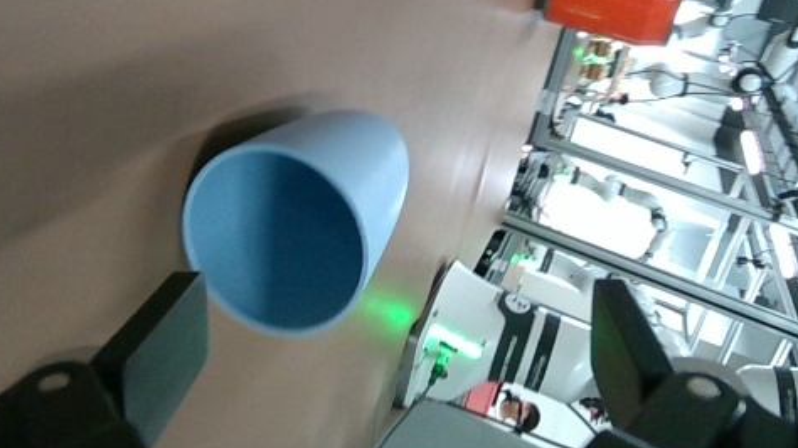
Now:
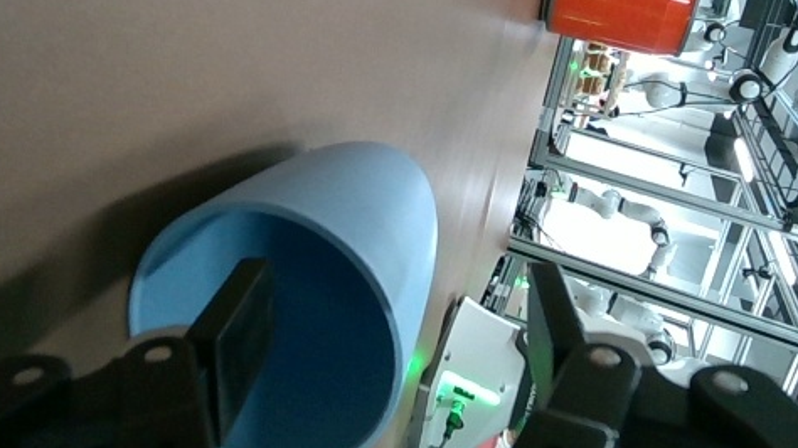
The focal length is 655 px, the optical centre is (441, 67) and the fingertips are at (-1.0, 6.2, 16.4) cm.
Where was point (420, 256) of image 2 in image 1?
[391, 200]
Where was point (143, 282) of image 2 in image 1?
[192, 203]
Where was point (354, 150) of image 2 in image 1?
[350, 117]
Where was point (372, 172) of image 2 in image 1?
[362, 135]
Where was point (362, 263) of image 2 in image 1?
[350, 200]
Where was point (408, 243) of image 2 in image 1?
[384, 189]
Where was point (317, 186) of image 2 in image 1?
[315, 139]
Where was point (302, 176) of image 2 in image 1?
[305, 131]
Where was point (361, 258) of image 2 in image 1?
[349, 196]
